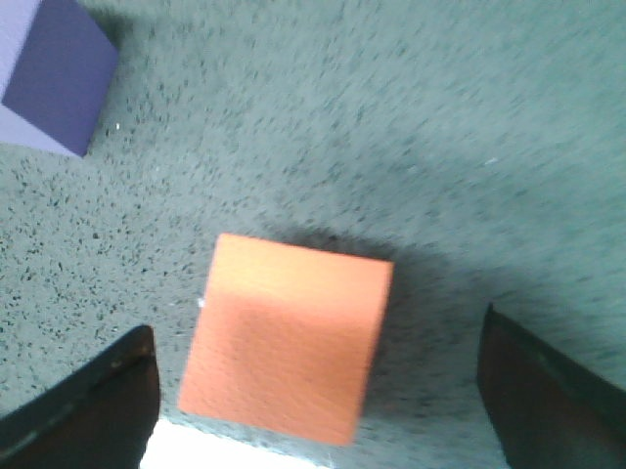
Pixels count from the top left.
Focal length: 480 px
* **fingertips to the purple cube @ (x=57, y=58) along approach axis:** 0.116 metres.
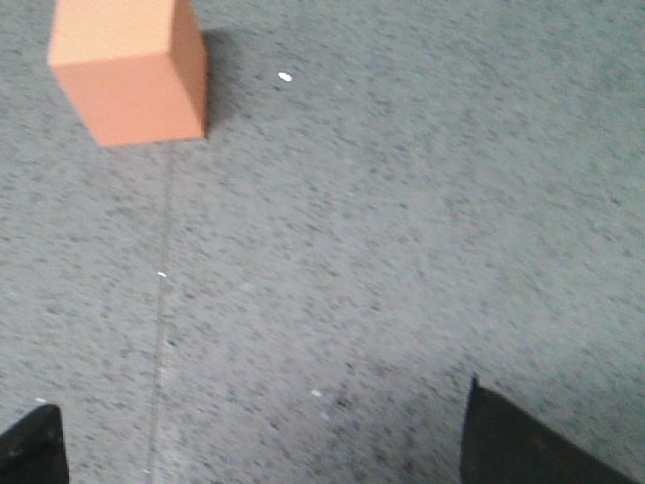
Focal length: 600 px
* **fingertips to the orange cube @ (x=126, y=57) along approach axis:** 0.196 metres.
